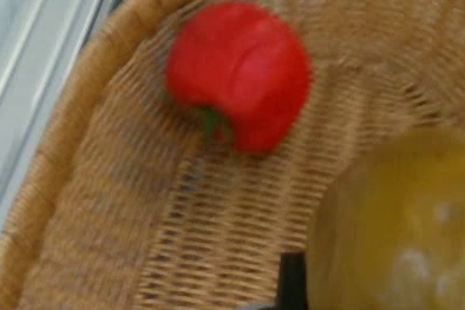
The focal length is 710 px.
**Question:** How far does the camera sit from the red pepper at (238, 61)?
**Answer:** 362 millimeters.

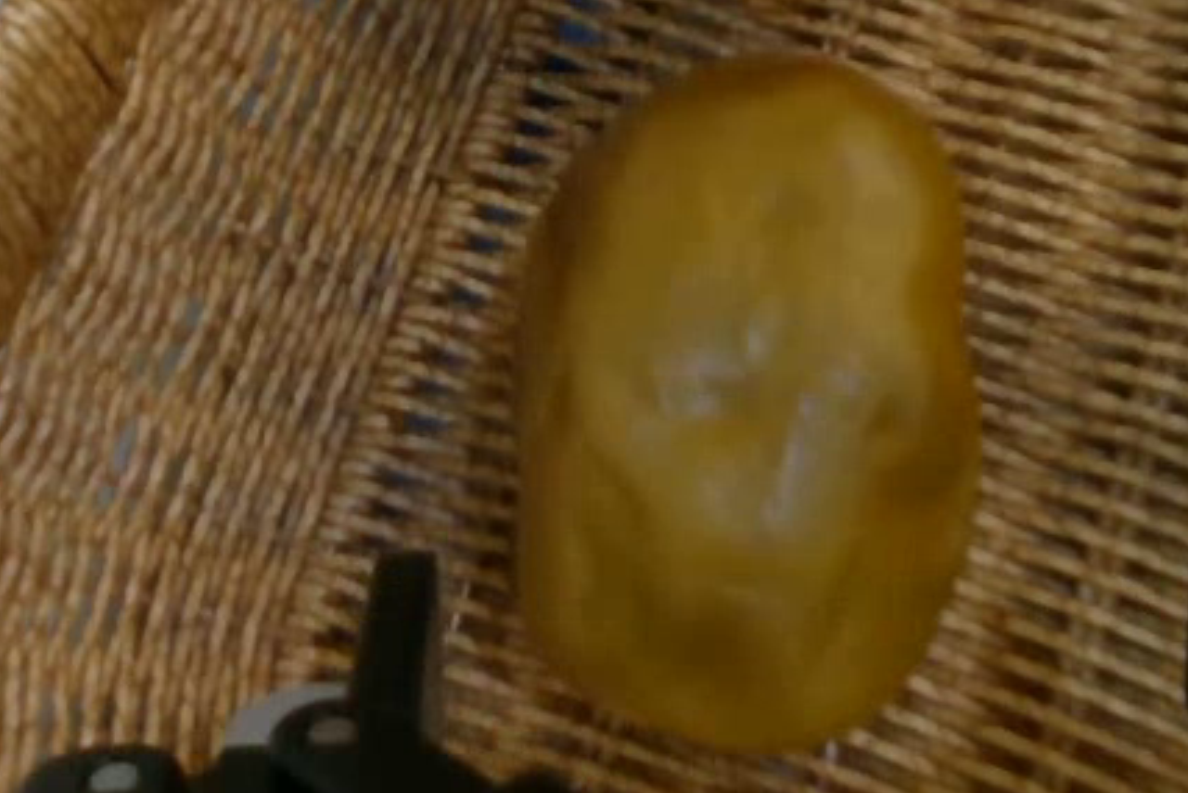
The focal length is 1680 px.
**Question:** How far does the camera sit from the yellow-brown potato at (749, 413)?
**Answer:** 202 millimeters.

